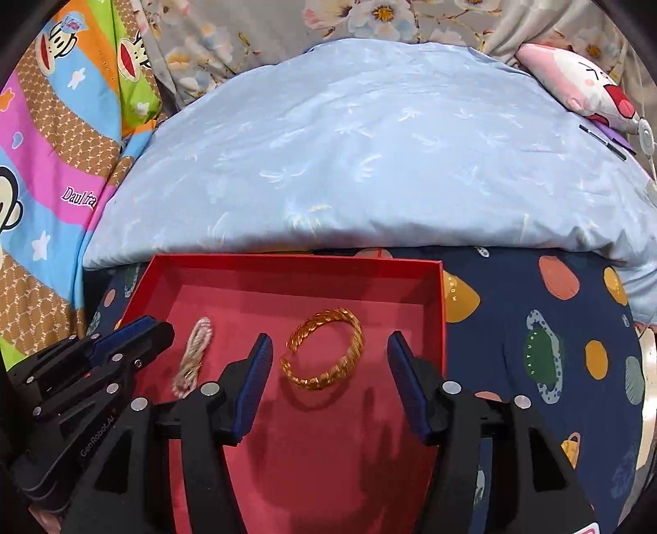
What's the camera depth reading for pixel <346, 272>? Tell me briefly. From the viewpoint of this photo, pixel <346, 272> is 6.3 inches away.
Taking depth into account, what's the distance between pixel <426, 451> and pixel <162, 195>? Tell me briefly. A straight line from pixel <426, 451> to pixel <162, 195> would be 15.7 inches long.
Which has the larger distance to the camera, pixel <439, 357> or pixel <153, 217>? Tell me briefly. Between pixel <153, 217> and pixel <439, 357>, the one that lies farther from the camera is pixel <153, 217>.
